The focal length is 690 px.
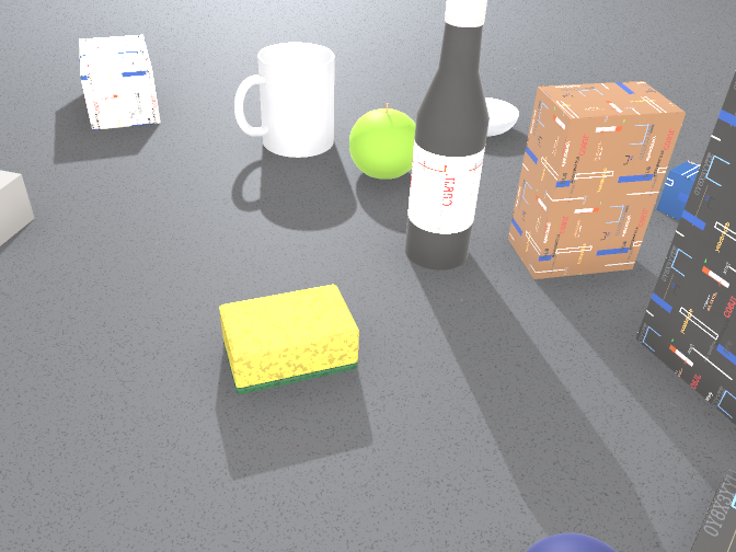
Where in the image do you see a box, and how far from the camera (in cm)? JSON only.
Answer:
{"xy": [117, 82], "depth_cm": 80.2}

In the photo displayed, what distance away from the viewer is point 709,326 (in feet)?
1.62

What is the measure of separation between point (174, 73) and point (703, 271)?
76.3cm

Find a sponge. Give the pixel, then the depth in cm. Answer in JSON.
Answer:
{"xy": [288, 337], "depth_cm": 49.1}

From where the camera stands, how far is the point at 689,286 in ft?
1.64

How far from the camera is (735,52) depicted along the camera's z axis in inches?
44.91

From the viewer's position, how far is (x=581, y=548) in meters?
0.34

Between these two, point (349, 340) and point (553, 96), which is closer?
point (349, 340)

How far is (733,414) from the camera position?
1.618 ft

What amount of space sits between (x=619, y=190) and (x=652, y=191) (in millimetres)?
32

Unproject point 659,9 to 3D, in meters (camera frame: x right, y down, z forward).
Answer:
(0.560, -0.511, 1.322)

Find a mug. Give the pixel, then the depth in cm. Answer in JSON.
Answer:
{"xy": [292, 99], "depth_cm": 74.8}

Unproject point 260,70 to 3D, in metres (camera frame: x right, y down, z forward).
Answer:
(-0.118, -0.225, 0.754)

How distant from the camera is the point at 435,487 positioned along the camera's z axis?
0.44 meters

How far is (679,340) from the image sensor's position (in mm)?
521

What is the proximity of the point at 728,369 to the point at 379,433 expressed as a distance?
25.1cm

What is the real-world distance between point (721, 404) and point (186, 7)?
1.09 metres

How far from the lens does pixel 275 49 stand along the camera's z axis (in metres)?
0.79
